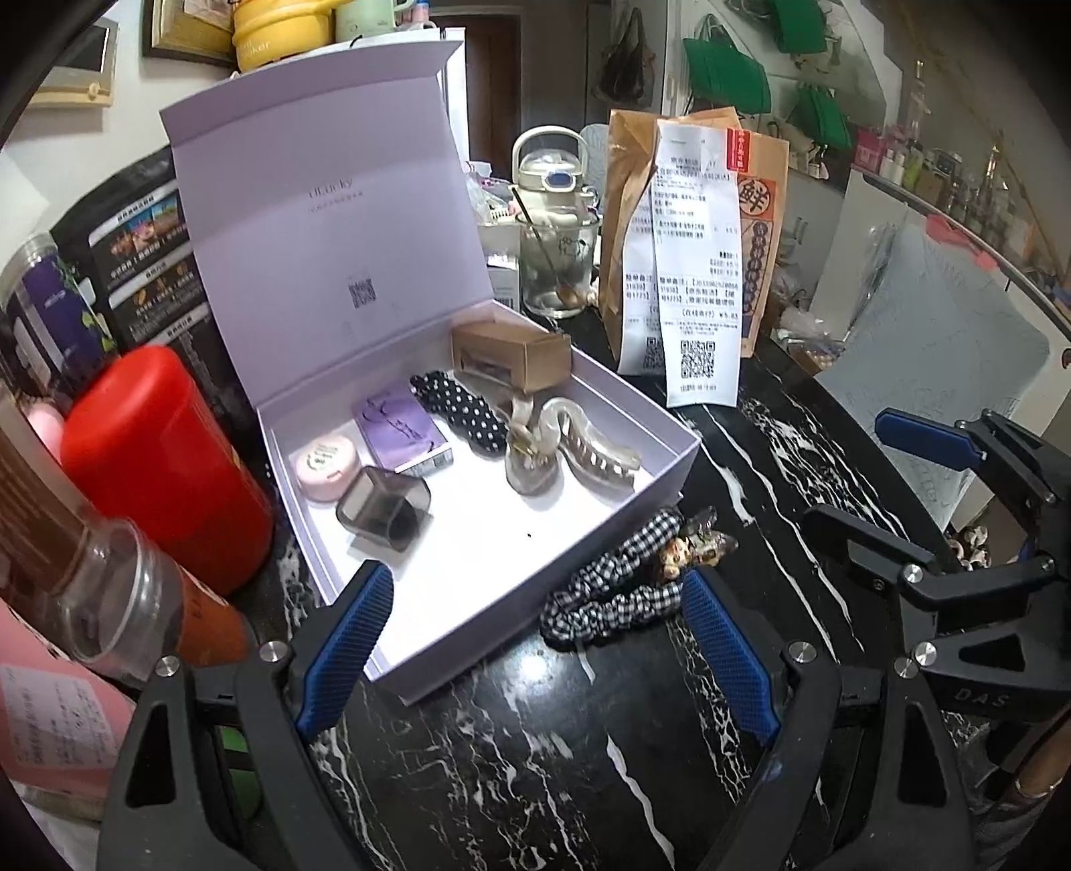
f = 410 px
[request] Does the left side of the frame lie nearer to the pink round compact than the right side does?
[reply] yes
[request] Claim one: the pink round compact sits left of the gingham hair clip at (616, 590). Claim two: the pink round compact sits right of the gingham hair clip at (616, 590). Which claim is true, the second claim or the first claim?
[reply] the first claim
